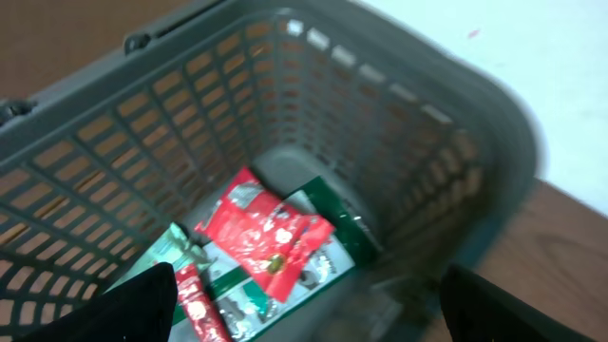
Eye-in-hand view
Question: How far away does the spot at <103, 212> sit from the point where this was shot? Roughly is fine.
Answer: Approx. 32 cm

Question: does the spot at <547, 300> sit further than 20 cm away from the lens
Answer: Yes

Question: Find the depth of the spot at <440, 221>. Roughly is fine.
Answer: Approx. 28 cm

Question: what depth is the spot at <59, 66> at
Roughly is fine.
Answer: Approx. 61 cm

Question: Verify: the spot at <150, 228> has smaller depth from the camera than the spot at <152, 162>.
Answer: No

Question: How far away does the spot at <295, 60> sit from the point where this was shot? Roughly is fine.
Answer: Approx. 35 cm

